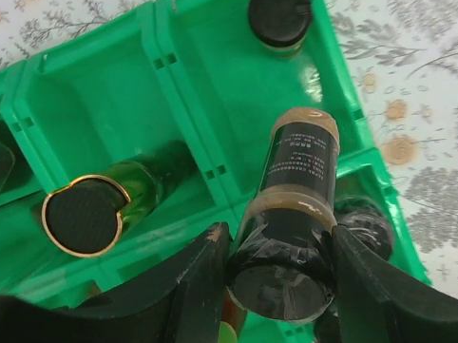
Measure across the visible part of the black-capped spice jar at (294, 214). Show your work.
Real size ≈ 3.5 cm
Edges: (245, 212), (334, 216)
Size in the image = √((334 - 245)² + (216 - 212)²) = 89 px
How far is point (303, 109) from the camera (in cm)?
20.0
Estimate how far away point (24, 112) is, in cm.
27.8
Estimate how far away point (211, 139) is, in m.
0.282
